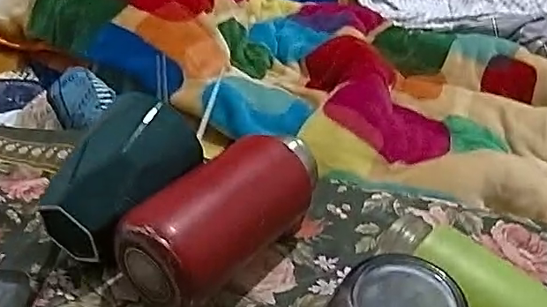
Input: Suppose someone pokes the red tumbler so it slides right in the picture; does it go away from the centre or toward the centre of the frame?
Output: Toward the centre
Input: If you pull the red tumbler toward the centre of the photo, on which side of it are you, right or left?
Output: Right
